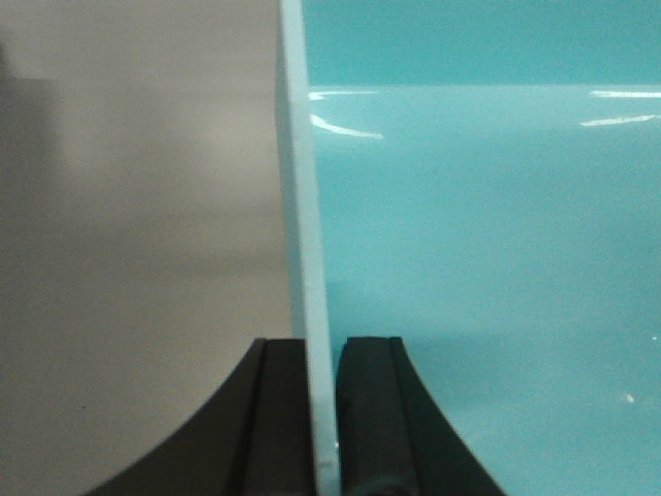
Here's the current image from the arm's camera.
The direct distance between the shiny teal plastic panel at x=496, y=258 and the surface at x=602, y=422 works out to 7.4 centimeters.
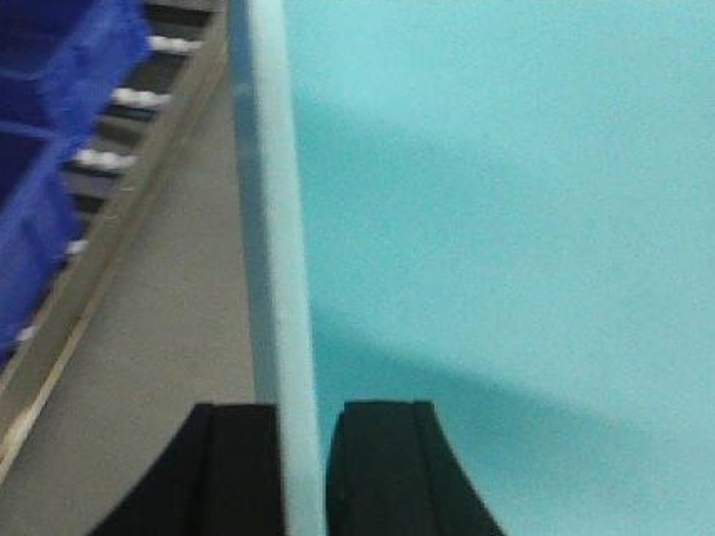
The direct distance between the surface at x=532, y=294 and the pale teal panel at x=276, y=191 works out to 10.6 centimeters.
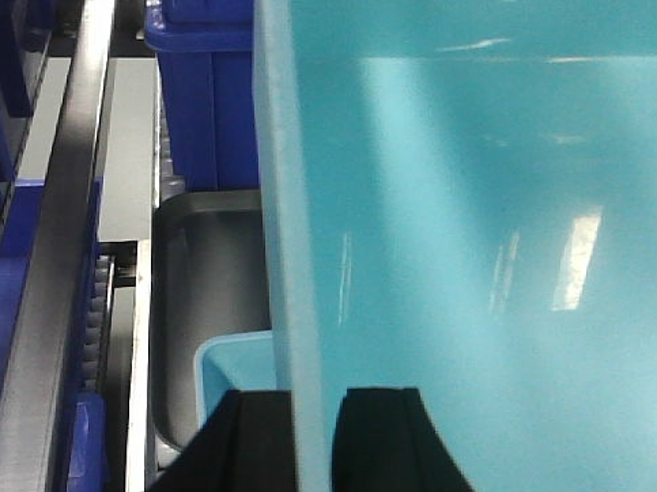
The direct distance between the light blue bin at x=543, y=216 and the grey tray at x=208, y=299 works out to 34.9 centimeters.
